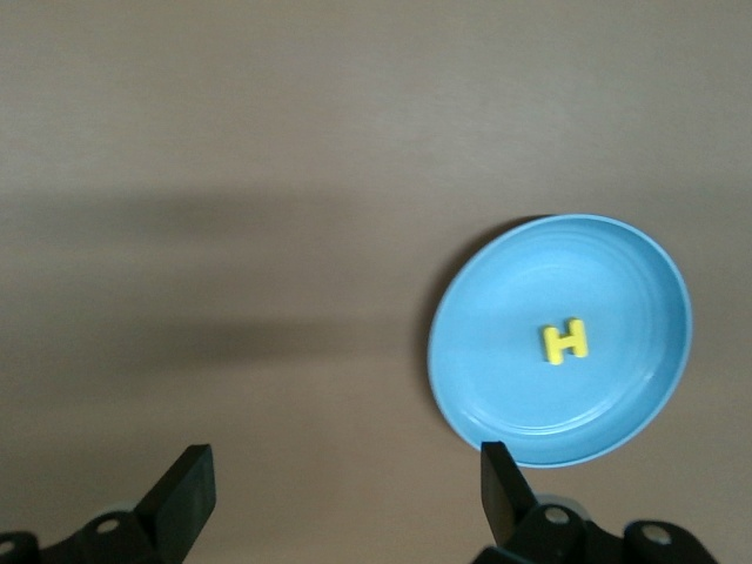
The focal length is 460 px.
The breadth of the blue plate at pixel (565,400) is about 20 cm.
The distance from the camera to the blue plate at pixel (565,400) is 36 cm.
